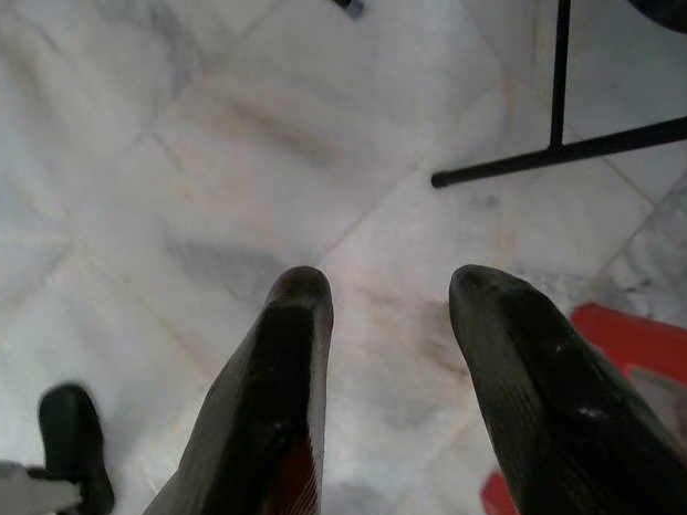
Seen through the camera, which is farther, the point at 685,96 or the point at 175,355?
the point at 685,96

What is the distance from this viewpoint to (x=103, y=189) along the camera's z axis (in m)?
0.651

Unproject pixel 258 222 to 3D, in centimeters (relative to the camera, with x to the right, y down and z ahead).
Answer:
(-12.5, -5.1, 65.6)

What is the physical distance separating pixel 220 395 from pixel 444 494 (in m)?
0.699

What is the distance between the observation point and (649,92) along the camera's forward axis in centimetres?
75.4

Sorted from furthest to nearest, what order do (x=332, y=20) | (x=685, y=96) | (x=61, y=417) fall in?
(x=685, y=96)
(x=332, y=20)
(x=61, y=417)

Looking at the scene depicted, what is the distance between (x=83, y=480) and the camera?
582 mm

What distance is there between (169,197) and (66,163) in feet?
0.523

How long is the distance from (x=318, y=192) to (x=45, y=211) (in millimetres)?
396

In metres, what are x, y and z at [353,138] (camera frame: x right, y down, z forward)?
(0.015, -0.179, 0.671)

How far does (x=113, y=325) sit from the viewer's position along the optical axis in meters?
0.638

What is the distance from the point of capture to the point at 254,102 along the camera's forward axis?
0.667 m

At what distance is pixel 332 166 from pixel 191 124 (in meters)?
0.218

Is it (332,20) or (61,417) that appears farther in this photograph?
(332,20)

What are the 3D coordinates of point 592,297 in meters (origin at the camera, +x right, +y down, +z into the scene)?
(0.382, 0.062, 0.683)

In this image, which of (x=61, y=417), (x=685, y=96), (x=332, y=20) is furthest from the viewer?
(x=685, y=96)

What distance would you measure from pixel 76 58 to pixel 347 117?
0.416 metres

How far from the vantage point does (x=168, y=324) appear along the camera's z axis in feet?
2.107

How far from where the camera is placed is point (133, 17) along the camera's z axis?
0.669 metres

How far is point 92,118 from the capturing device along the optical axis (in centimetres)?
65.7

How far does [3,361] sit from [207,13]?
0.586 meters

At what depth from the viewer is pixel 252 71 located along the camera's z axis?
67.0cm
